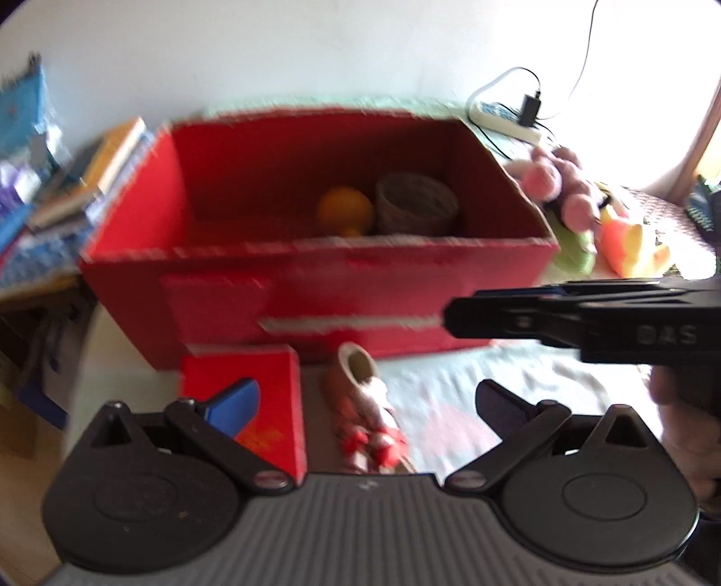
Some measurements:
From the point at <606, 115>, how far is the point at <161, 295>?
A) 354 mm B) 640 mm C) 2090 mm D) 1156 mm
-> D) 1156 mm
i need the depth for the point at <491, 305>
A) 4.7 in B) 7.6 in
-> A) 4.7 in
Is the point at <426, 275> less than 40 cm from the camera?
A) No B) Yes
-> B) Yes
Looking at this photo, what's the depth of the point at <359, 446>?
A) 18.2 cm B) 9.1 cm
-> A) 18.2 cm
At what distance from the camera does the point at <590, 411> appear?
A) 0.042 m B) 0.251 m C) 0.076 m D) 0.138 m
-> B) 0.251 m
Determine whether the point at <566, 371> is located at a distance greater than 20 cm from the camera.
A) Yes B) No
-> A) Yes
